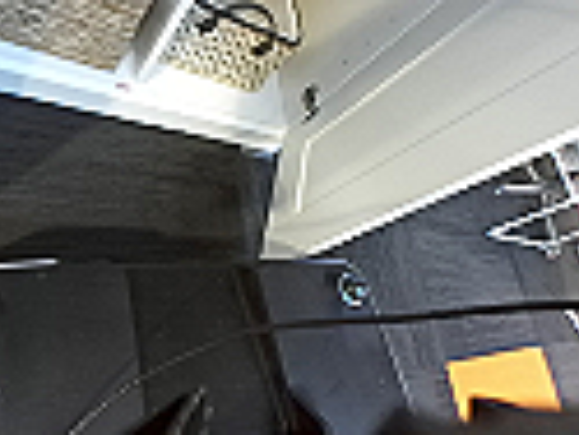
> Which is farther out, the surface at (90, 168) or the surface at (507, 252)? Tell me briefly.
The surface at (507, 252) is deeper.
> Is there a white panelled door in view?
yes
